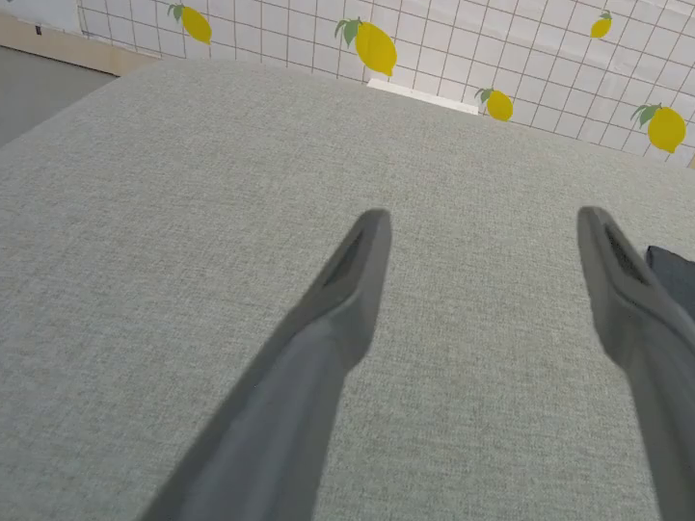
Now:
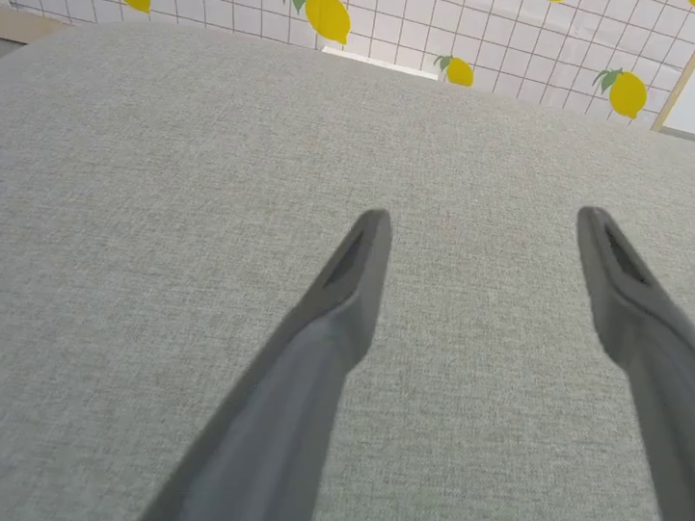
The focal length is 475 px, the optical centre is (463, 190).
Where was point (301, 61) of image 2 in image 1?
[365, 100]
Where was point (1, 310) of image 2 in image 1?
[121, 334]
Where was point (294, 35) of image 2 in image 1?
[343, 66]
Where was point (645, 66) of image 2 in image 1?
[684, 102]
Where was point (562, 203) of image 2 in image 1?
hidden
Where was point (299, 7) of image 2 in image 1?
[349, 40]
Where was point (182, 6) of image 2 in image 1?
[240, 38]
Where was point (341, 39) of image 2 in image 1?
[387, 72]
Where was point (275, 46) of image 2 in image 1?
[340, 86]
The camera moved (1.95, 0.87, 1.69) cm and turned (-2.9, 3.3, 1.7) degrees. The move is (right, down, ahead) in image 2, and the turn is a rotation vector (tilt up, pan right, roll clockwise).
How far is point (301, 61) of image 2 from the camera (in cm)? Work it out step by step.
Match in image 1: (365, 100)
Lens distortion: small
With the camera's turn undone = (365, 100) rotated by (2.9, -3.3, -1.7) degrees = (332, 77)
Shift in x = 332 - 301 = 31 px
Pixels from centre = 332 - 463 = -131 px
Depth = (focal length * move right - pixels from centre * move ahead) / shift = (475 * 1.95 - (-131) * 1.69) / 31 = (926.25 - (-221.39)) / 31 = 1147.64 / 31 = 37.0 cm
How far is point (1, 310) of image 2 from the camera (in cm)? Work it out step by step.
Match in image 1: (121, 334)
Lens distortion: too large to triangulate
Depth ~ 15.9 cm
